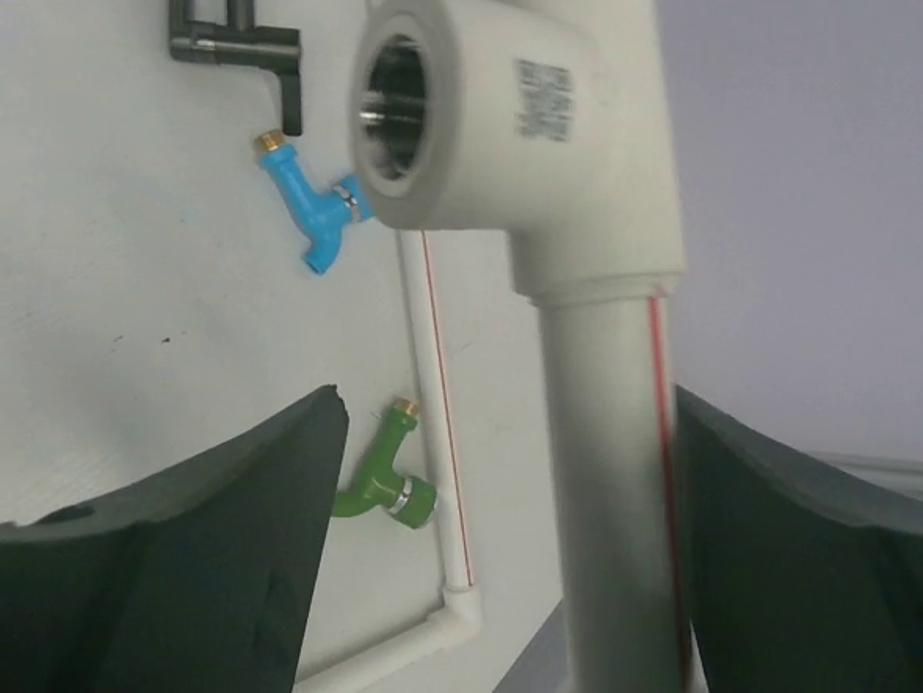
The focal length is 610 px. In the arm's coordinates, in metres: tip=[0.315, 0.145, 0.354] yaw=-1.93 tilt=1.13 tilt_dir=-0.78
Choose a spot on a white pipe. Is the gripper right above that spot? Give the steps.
White pipe: at (450, 626)
Going straight down, the gripper lands at: (176, 386)
Error right in the picture ≈ 0.214 m
Error up in the picture ≈ -0.205 m
Picture right, in the arm's axes = (cos(yaw), sin(yaw)) = (cos(-1.93), sin(-1.93)) = (-0.352, -0.936)
Picture up, in the arm's axes = (-sin(yaw), cos(yaw)) = (0.936, -0.352)
Move = error right · picture right + error up · picture up = 0.214 · (-0.352, -0.936) + (-0.205) · (0.936, -0.352) = (-0.267, -0.128) m
New position = tip + move = (0.315, 0.145) + (-0.267, -0.128) = (0.048, 0.017) m
Distance to move = √((-0.267)² + (-0.128)²) = 0.296 m
Lined up (within 0.02 m)? 0.296 ≥ 0.02, so no
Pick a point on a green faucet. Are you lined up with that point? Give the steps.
Green faucet: at (405, 496)
Going straight down, the gripper lands at: (176, 386)
Error right in the picture ≈ 0.164 m
Error up in the picture ≈ -0.089 m
Picture right, in the arm's axes = (cos(yaw), sin(yaw)) = (cos(-1.93), sin(-1.93)) = (-0.352, -0.936)
Picture up, in the arm's axes = (-sin(yaw), cos(yaw)) = (0.936, -0.352)
Move = error right · picture right + error up · picture up = 0.164 · (-0.352, -0.936) + (-0.089) · (0.936, -0.352) = (-0.141, -0.122) m
New position = tip + move = (0.315, 0.145) + (-0.141, -0.122) = (0.174, 0.023) m
Distance to move = √((-0.141)² + (-0.122)²) = 0.186 m
Lined up (within 0.02 m)? 0.186 ≥ 0.02, so no
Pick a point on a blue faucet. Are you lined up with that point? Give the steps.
Blue faucet: at (322, 215)
Going straight down, the gripper lands at: (176, 386)
Error right in the picture ≈ 0.093 m
Error up in the picture ≈ 0.130 m
Picture right, in the arm's axes = (cos(yaw), sin(yaw)) = (cos(-1.93), sin(-1.93)) = (-0.352, -0.936)
Picture up, in the arm's axes = (-sin(yaw), cos(yaw)) = (0.936, -0.352)
Move = error right · picture right + error up · picture up = 0.093 · (-0.352, -0.936) + 0.130 · (0.936, -0.352) = (0.089, -0.133) m
New position = tip + move = (0.315, 0.145) + (0.089, -0.133) = (0.404, 0.012) m
Distance to move = √(0.089² + (-0.133)²) = 0.160 m
Lined up (within 0.02 m)? 0.160 ≥ 0.02, so no
